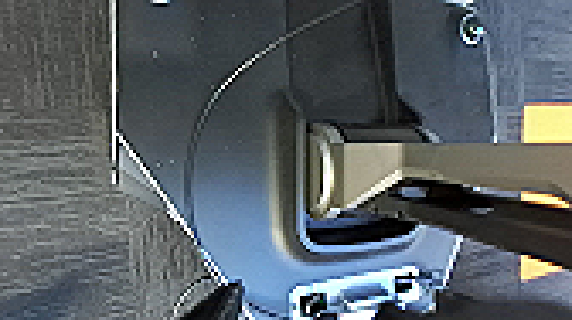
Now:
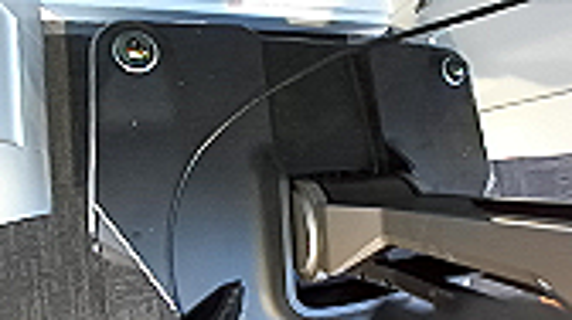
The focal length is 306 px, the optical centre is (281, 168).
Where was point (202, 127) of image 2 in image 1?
[222, 66]
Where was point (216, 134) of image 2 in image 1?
[236, 73]
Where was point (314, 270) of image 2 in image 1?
[328, 206]
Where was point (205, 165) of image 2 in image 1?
[225, 103]
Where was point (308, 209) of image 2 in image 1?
[325, 148]
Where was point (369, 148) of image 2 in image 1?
[381, 101]
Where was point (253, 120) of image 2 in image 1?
[272, 63]
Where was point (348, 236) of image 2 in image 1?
[366, 171]
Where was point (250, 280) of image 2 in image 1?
[262, 216]
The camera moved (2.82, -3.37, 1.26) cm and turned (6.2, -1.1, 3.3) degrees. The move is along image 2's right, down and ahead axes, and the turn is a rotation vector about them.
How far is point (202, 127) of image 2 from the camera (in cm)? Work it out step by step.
Same point in image 1: (222, 66)
Lens distortion: small
Without the rotation = (222, 66) rotated by (-6.2, 1.1, -3.3) degrees = (225, 105)
Shift in x = 225 - 202 = 23 px
Pixels from centre = 225 - 281 = -56 px
Depth = (focal length * move right - pixels from centre * move ahead) / shift = (306 * 2.82 - (-56) * 1.26) / 23 = (862.92 - (-70.56)) / 23 = 933.48 / 23 = 40.6 cm
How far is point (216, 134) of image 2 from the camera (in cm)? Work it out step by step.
Same point in image 1: (236, 73)
Lens distortion: small
Without the rotation = (236, 73) rotated by (-6.2, 1.1, -3.3) degrees = (239, 111)
Shift in x = 239 - 216 = 23 px
Pixels from centre = 239 - 281 = -42 px
Depth = (focal length * move right - pixels from centre * move ahead) / shift = (306 * 2.82 - (-42) * 1.26) / 23 = (862.92 - (-52.92)) / 23 = 915.84 / 23 = 39.8 cm
